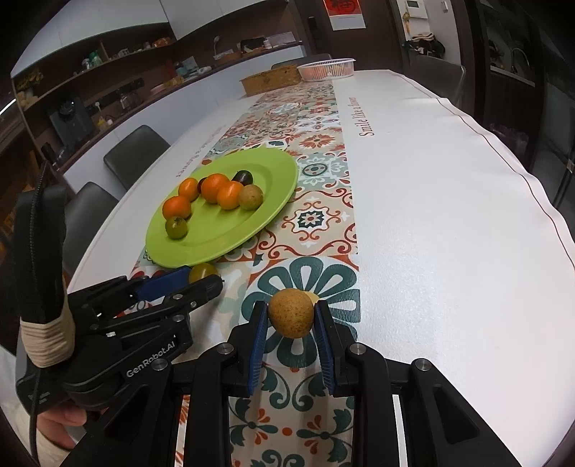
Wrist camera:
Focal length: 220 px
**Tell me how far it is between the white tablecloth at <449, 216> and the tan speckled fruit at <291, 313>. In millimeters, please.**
It comes to 175 millimetres.

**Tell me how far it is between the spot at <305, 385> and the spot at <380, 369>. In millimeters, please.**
It comes to 78 millimetres.

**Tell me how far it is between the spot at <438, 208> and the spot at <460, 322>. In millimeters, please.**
It comes to 115 millimetres.

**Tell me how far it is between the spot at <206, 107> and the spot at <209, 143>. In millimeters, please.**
It comes to 1485 millimetres.

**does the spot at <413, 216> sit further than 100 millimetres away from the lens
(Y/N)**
Y

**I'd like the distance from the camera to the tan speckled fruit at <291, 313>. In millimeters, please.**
116 millimetres from the camera.

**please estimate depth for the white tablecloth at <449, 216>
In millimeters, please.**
Depth: 172 millimetres.

